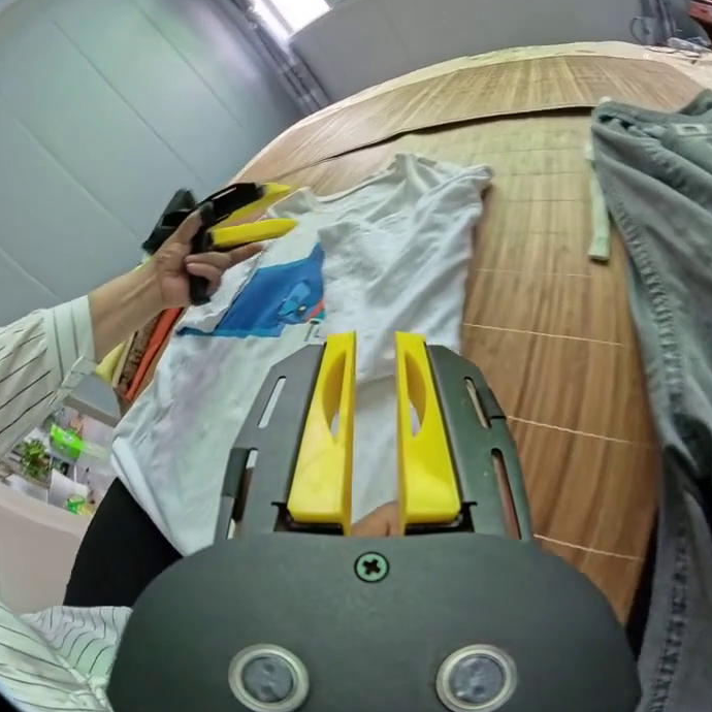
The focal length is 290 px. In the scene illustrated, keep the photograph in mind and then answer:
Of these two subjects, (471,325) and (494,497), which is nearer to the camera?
(494,497)

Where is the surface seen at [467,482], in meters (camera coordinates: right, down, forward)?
(0.027, 0.031, 0.063)

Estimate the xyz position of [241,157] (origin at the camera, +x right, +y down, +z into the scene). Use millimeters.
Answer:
(-850, -1411, 1702)

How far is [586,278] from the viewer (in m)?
0.18

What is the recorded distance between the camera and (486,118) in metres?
0.38

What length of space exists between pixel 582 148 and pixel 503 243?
22.1 centimetres

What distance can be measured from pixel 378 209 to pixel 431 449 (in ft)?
1.21

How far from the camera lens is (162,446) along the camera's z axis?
0.37m

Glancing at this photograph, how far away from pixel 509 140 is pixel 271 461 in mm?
498

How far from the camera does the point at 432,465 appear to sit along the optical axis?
0.222 feet

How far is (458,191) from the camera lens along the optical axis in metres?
0.26

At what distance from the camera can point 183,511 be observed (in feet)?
0.92

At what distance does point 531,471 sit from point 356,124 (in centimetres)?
95.2

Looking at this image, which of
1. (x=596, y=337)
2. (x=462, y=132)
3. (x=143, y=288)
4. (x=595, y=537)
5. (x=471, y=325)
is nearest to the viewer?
(x=595, y=537)

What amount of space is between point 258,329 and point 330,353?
289 millimetres

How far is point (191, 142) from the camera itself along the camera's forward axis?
55.23 inches

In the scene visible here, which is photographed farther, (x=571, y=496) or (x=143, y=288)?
(x=143, y=288)

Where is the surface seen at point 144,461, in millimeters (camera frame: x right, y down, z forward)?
(-344, 171, 381)

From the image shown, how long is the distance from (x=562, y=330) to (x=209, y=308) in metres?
0.52

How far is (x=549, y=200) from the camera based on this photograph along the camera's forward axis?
238 mm

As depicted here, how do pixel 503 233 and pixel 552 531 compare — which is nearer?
pixel 552 531

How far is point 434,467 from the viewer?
6.7 cm

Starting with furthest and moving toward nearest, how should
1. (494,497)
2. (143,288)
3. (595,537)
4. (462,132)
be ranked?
(462,132) > (143,288) > (595,537) > (494,497)
